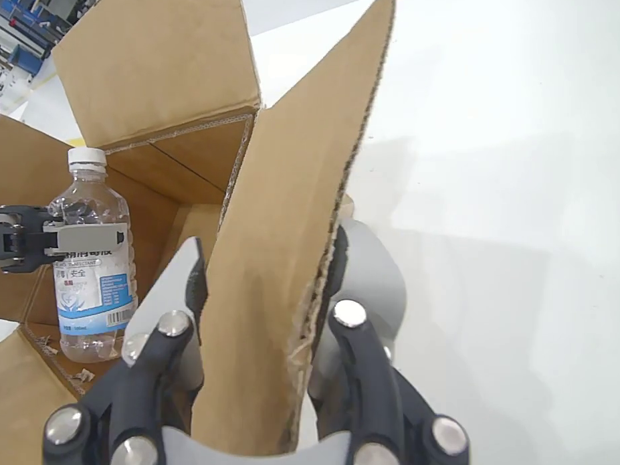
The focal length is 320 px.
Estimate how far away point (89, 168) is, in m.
0.286
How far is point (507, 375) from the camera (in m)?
0.210
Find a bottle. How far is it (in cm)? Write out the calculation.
Position in the image: (95, 286)
Edges: (84, 147), (101, 361)
Apparent size = sqrt((101 - 84)**2 + (361 - 147)**2) = 215 px
Real size ~ 18.9 cm
Depth = focal length * real size / apparent size = 320 * 18.9 / 215 = 28.1 cm
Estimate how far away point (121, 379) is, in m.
0.074
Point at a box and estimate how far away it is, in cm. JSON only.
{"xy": [157, 74], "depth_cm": 22.9}
